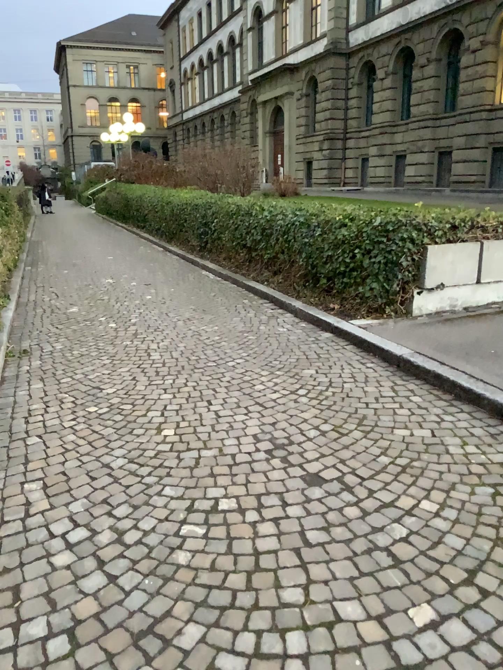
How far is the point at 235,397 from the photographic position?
151 inches

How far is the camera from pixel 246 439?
323 centimetres

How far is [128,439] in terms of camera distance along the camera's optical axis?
3.25 m

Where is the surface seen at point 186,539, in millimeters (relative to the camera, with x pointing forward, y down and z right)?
(2340, 895, -272)

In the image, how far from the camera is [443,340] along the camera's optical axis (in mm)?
4621

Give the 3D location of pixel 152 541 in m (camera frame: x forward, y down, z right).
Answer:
(2.33, 0.90, -0.41)

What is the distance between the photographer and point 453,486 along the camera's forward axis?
2.68 m

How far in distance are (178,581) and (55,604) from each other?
1.46ft

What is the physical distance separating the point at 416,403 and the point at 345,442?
0.78 meters

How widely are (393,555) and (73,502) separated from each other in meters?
1.47

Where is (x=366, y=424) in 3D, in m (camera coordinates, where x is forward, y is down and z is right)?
(3.41, 0.59, 0.72)

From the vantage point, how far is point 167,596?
2021 mm

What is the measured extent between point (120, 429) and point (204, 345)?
5.60ft

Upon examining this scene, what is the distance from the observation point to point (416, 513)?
8.15ft

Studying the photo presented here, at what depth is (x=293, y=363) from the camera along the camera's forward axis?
14.9ft

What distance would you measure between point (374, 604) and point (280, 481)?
90 cm

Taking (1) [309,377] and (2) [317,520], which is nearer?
(2) [317,520]

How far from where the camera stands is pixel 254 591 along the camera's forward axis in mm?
2027

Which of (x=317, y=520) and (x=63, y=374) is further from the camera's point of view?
(x=63, y=374)

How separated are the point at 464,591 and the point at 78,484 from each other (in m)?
1.82
